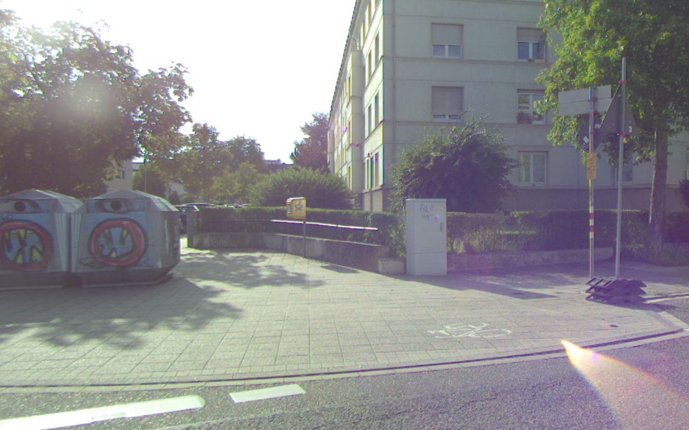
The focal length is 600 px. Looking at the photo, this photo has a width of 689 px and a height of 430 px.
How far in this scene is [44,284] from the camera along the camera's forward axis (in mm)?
10508

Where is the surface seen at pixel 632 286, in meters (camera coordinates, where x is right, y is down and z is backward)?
(4.26, 1.03, -8.54)

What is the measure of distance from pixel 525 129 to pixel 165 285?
76.1ft

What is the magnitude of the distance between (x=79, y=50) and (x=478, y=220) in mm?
13900

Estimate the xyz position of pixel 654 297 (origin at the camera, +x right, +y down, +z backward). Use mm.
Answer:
(4588, 1181, -8521)

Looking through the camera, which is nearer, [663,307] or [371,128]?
[663,307]

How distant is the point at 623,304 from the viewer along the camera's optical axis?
305 inches

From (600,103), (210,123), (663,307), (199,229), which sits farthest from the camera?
(210,123)

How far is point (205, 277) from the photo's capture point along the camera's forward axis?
10615mm

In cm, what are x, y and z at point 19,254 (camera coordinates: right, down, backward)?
(-535, 61, -1069)

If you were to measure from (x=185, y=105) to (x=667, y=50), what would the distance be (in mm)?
18085

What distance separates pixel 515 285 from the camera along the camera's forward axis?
30.8ft

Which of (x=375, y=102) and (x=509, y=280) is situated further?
(x=375, y=102)

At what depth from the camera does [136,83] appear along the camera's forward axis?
2159cm

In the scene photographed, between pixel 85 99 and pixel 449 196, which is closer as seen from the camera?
pixel 449 196

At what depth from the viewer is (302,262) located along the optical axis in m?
12.7

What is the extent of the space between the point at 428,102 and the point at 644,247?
16.3 meters

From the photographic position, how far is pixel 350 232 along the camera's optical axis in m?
13.4

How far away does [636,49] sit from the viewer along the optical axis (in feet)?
43.6

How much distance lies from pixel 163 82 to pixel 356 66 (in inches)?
797

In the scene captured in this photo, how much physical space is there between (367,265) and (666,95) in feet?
28.3

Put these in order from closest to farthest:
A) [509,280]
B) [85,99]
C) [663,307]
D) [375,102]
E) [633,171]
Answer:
1. [663,307]
2. [509,280]
3. [85,99]
4. [633,171]
5. [375,102]

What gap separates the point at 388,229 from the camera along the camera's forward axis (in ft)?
39.0
